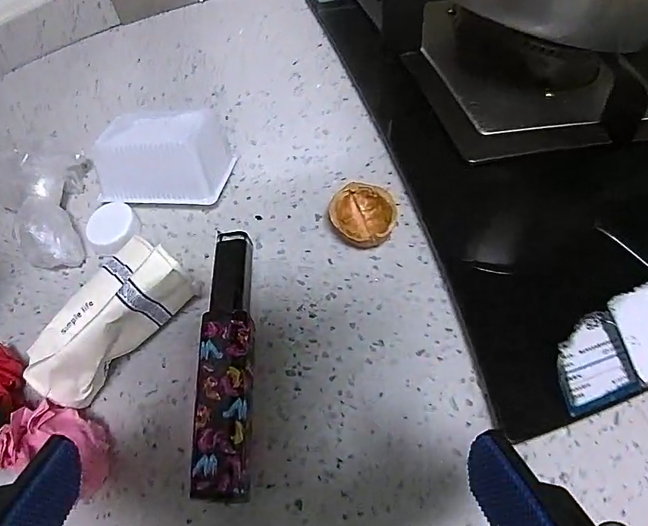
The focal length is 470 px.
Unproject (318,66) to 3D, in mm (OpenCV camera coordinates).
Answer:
(-1, -147, 328)

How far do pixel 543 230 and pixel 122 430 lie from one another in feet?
0.783

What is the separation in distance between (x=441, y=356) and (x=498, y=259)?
0.194ft

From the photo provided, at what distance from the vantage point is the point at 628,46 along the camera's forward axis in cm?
20.8

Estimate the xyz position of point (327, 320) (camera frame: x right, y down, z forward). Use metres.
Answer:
(0.002, 0.028, 0.222)

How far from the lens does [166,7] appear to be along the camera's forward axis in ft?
1.322

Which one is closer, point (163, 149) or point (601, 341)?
point (601, 341)

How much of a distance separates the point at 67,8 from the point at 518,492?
508 millimetres

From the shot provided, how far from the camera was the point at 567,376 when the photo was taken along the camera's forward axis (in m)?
0.192

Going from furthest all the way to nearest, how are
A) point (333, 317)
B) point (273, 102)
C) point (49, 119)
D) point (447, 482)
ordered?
point (49, 119)
point (273, 102)
point (333, 317)
point (447, 482)

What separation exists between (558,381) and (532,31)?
18.5 centimetres

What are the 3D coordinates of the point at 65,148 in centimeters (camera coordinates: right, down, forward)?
(-19.3, -9.2, 31.0)

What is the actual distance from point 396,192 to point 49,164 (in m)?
0.213

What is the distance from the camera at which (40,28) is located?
0.371 m

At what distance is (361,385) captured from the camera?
0.204 metres

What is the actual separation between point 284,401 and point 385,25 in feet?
0.814

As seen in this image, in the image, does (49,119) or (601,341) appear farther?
(49,119)

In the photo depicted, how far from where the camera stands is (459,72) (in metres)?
0.296

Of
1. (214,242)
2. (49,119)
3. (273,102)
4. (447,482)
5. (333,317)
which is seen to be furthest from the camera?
(49,119)

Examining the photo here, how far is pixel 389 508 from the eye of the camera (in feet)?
0.574

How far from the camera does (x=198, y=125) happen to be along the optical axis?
0.787 ft

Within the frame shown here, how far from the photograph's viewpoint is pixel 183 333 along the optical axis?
223mm
